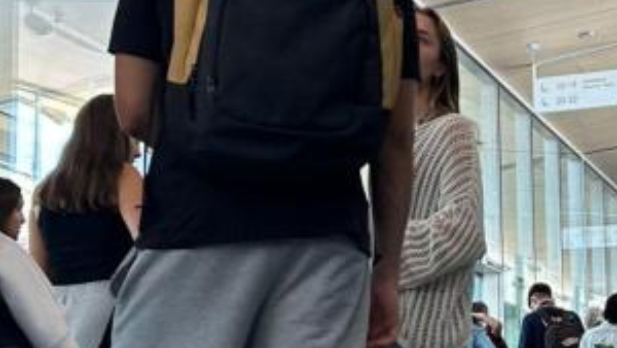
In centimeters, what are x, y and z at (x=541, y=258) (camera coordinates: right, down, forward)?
(299, 108, 1856)

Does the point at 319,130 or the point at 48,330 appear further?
the point at 48,330

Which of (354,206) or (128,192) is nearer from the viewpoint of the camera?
(354,206)

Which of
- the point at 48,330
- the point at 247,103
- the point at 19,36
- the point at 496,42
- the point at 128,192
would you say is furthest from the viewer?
the point at 496,42

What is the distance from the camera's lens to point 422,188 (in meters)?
3.06

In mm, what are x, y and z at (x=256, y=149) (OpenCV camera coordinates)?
(-65, -31, 1837)

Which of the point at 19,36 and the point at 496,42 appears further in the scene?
the point at 496,42

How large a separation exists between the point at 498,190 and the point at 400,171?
14907 millimetres

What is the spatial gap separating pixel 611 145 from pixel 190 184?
1896 cm

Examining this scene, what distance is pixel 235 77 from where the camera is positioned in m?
1.86

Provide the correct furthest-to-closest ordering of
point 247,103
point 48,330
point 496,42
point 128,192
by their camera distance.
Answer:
point 496,42 → point 128,192 → point 48,330 → point 247,103

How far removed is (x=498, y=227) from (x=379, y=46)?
1491cm

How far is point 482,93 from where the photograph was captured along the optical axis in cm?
1620

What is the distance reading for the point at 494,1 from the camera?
44.1 ft

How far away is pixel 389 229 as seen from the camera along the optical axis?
216 centimetres

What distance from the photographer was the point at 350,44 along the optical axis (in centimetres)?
190

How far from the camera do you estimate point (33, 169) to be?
23.6ft

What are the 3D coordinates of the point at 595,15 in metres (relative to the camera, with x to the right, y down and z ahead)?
(2.81, -1.56, 14.13)

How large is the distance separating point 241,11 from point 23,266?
3.12ft

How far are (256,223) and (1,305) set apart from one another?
3.01 feet

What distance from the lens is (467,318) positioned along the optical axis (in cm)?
301

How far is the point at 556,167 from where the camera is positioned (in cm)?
1965

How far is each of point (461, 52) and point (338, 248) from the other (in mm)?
13595
